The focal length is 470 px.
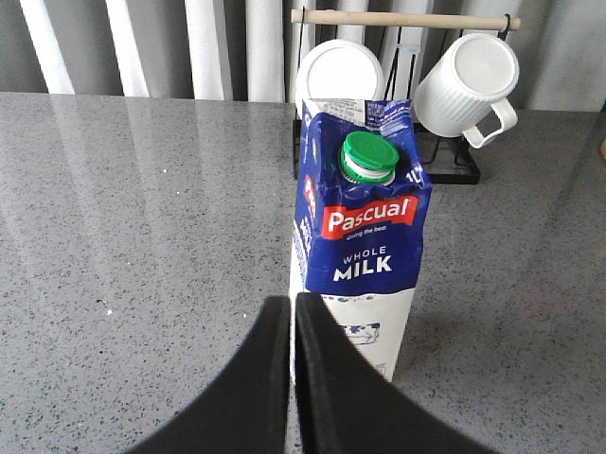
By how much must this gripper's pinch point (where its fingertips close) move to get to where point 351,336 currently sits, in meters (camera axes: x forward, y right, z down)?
(0.185, 0.032, 0.050)

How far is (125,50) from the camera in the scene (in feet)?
2.23

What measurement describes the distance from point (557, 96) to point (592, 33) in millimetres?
100

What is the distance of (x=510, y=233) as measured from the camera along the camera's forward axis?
1.635 ft

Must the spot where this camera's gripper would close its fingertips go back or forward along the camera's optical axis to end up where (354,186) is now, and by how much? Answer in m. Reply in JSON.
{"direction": "forward", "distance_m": 0.124}

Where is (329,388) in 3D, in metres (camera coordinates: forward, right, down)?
(0.072, 0.004, 0.028)

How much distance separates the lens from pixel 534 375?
365 millimetres

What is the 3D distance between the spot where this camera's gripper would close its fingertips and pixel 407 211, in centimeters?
15.0

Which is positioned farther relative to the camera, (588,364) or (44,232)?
(44,232)

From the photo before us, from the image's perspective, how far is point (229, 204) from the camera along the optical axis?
1.695ft

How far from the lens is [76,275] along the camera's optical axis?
0.43 metres

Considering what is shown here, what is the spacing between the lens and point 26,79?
749 millimetres

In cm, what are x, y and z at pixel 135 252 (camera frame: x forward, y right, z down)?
(45.3, -16.2, 4.3)

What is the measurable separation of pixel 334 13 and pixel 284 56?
0.20 metres

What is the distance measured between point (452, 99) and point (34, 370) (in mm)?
442

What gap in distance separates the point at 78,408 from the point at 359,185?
257mm

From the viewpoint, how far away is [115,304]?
0.40m

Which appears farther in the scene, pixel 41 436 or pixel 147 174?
pixel 147 174

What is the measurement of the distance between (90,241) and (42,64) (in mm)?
385

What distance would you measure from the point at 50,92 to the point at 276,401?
0.79 m

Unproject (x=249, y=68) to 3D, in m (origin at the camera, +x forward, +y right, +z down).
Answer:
(0.712, -0.081, -0.212)

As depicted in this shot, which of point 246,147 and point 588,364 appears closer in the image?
point 588,364

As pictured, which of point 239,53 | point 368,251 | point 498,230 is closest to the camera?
point 368,251

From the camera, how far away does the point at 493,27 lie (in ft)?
1.65

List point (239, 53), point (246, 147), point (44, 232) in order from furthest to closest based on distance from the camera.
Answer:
1. point (239, 53)
2. point (246, 147)
3. point (44, 232)

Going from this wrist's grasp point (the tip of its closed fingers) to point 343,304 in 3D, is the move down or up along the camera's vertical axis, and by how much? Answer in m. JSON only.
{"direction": "down", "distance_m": 0.024}

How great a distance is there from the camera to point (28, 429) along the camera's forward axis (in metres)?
0.32
